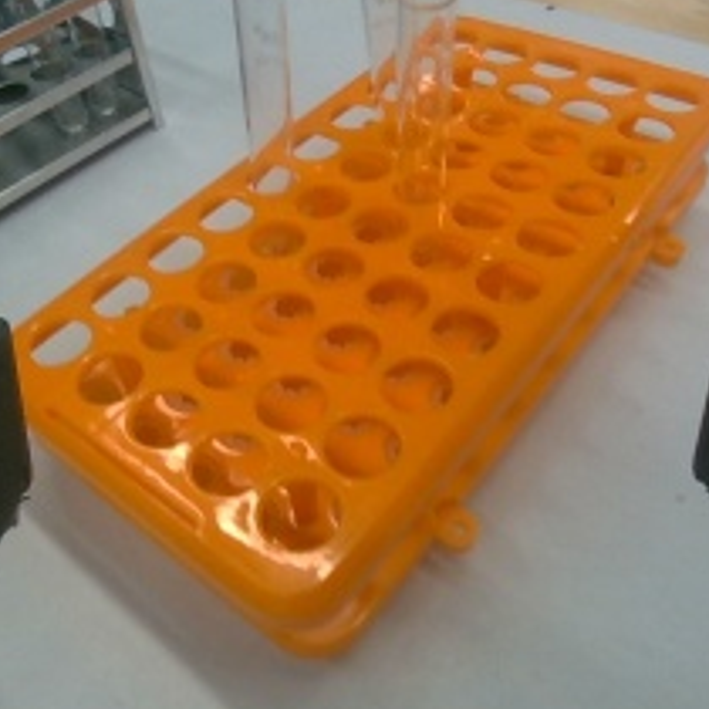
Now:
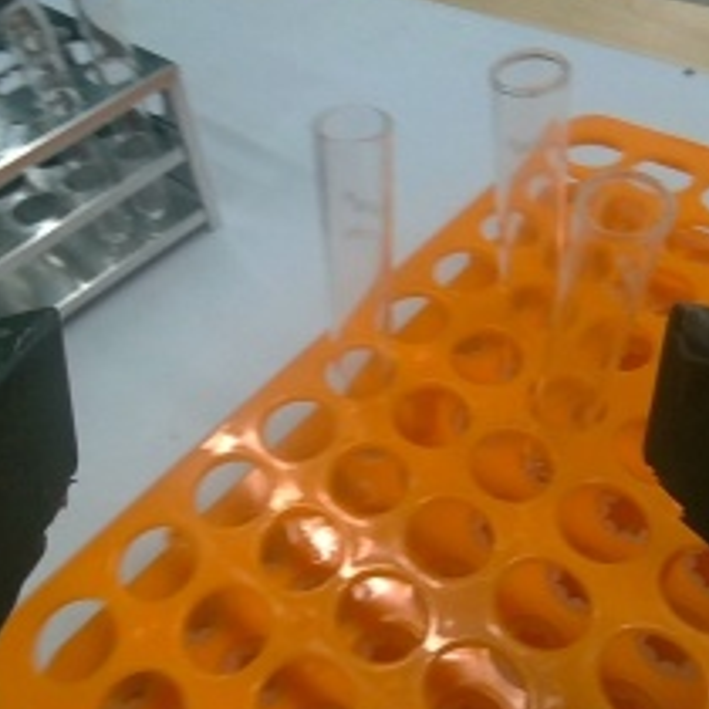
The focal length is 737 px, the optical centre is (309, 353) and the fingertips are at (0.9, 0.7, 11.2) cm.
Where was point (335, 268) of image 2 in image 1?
[252, 104]
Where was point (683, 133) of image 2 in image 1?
[523, 27]
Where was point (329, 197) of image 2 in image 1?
[242, 32]
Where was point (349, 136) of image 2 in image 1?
out of view
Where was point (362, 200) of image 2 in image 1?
[267, 32]
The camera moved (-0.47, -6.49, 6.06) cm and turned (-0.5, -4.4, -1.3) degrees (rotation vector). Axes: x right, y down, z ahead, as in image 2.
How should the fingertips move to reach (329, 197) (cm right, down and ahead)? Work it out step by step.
Same point in image 1: (242, 32)
Lens distortion: small
Without the rotation = (242, 32) rotated by (0.5, 4.4, 1.3) degrees = (306, 25)
Disparity in y = 25 - 197 = -172 px
Pixels from centre = 25 - 353 = -328 px
Depth = (focal length × move down - pixels from centre × move ahead) / disparity = (737 × (-6.49) - (-328) × 6.06) / (-172) = (-4783.13 - (-1987.68)) / (-172) = -2795.45 / (-172) = 16.3 cm
Right of the camera = (x - centre x) × depth / focal length = (329 - 309) × 16.3 / 737 = 0.4 cm
Down from the camera = (y - centre y) × depth / focal length = (197 - 353) × 16.3 / 737 = -3.5 cm
From the fingertips = (right, down, depth) - fingertips = (0.4, -3.5, 16.3) - (0.9, 0.7, 11.2) = (-0.5, -4.2, 5.1) cm
Between the fingers? no
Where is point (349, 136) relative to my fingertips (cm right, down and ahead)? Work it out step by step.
Same point in image 1: out of view, so can't triangulate
Estimated depth ≈ 14.2 cm
Right of the camera = (x - centre x) × depth / focal length = (349 - 309) × 14.2 / 737 = 0.8 cm
Down from the camera = (y - centre y) × depth / focal length = (136 - 353) × 14.2 / 737 = -4.2 cm
From the fingertips = (right, down, depth) - fingertips = (0.8, -4.2, 14.2) - (0.9, 0.7, 11.2) = (-0.1, -4.9, 3.0) cm
Between the fingers? no
